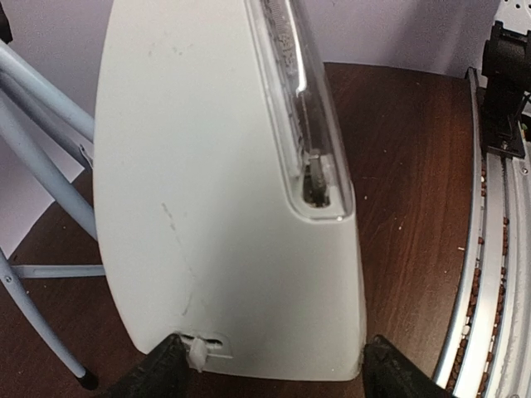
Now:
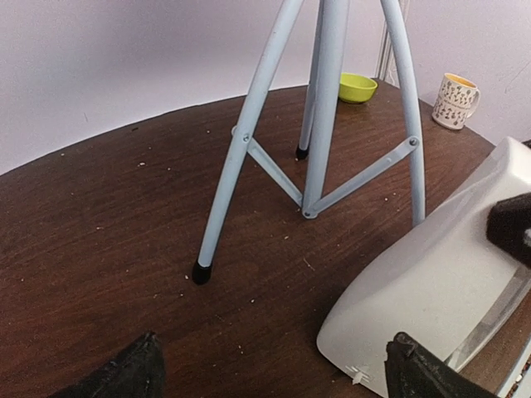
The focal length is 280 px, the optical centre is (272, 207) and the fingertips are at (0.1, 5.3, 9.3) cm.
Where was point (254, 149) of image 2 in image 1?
[35, 271]
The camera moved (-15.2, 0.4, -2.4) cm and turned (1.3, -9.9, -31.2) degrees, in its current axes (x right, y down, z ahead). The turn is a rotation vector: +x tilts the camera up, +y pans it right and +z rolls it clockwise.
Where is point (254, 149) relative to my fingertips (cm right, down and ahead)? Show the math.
Match in image 1: (35, 271)
Lens distortion: too large to triangulate
Depth ~ 22.8 cm
Right of the camera = (x - centre x) * depth / focal length = (254 - 272) * 22.8 / 280 = -1.5 cm
Down from the camera = (y - centre y) * depth / focal length = (149 - 207) * 22.8 / 280 = -4.7 cm
From the fingertips = (right, down, depth) - fingertips = (-1.5, -4.7, 22.8) - (0.1, 5.3, 9.3) = (-1.6, -10.0, 13.5) cm
If I closed now, would that point be between the fingertips? no
